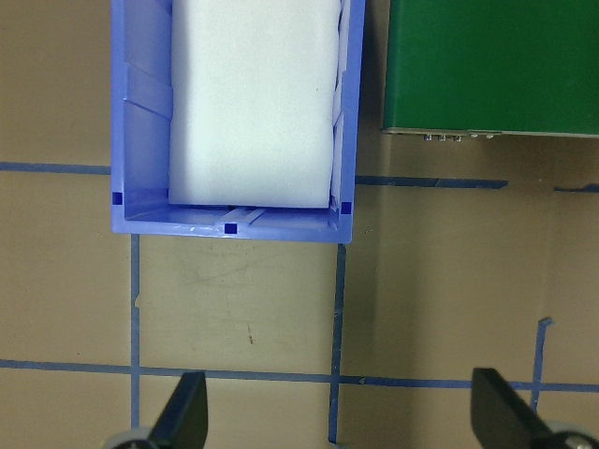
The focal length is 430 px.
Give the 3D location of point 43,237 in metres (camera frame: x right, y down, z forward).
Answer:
(-0.304, 0.014, 0.506)

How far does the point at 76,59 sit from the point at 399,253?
16.66 inches

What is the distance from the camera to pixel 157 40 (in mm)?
410

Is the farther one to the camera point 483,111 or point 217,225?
point 483,111

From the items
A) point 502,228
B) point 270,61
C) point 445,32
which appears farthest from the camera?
point 502,228

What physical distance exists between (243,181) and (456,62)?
237 mm

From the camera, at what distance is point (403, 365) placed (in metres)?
0.513

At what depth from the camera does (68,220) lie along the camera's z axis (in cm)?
50.3

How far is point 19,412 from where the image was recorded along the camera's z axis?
1.751 feet

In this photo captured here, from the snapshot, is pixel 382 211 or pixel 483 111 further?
pixel 382 211

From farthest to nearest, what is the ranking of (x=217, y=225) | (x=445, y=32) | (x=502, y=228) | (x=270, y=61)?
(x=502, y=228), (x=270, y=61), (x=445, y=32), (x=217, y=225)

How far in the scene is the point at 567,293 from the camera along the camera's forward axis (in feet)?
1.633

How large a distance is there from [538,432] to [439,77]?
360mm

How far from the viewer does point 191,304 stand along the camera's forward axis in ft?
1.676

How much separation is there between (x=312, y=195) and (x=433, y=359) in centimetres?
24.5

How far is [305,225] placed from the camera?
0.377 metres

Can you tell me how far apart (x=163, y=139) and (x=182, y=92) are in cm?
5.5

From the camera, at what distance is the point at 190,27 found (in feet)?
1.441

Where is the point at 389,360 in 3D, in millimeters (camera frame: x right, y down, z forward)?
(103, 161, 513)

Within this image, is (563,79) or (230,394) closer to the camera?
(563,79)

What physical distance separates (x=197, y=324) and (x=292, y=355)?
0.118 m

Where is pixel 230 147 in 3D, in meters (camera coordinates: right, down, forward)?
(-0.076, -0.081, 0.451)

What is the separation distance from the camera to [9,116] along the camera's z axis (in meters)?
0.490
